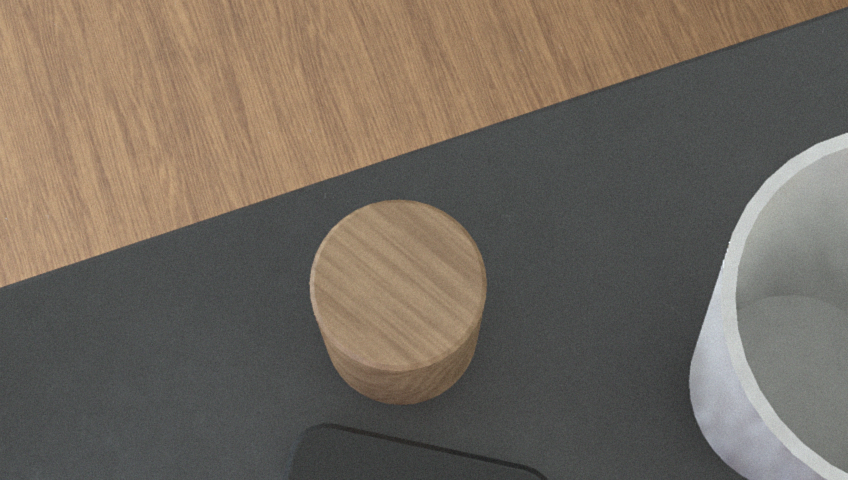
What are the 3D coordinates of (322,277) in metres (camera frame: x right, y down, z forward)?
(-0.024, 0.009, 0.295)

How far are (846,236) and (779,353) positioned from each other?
0.045 metres

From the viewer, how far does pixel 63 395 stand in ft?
1.107

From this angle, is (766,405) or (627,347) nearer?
(766,405)

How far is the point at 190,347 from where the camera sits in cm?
34.1

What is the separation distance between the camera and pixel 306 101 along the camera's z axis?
129.3 cm

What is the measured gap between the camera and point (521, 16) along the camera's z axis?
132.1 centimetres

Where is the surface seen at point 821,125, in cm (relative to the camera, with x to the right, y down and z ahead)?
(11.5, -3.3, 36.1)

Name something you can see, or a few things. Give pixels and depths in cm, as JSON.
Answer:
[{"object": "cylinder", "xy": [399, 300], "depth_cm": 29.3}]

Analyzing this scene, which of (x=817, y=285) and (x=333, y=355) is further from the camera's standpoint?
(x=817, y=285)

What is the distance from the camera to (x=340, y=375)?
338 mm

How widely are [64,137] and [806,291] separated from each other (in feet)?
3.482

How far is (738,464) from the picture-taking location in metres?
0.316

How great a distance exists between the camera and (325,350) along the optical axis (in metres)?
0.341

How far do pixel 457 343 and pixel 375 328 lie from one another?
19mm

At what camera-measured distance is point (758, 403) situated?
0.247 m

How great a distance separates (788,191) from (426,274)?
0.277 ft

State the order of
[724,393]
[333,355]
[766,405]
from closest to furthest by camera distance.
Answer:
1. [766,405]
2. [724,393]
3. [333,355]
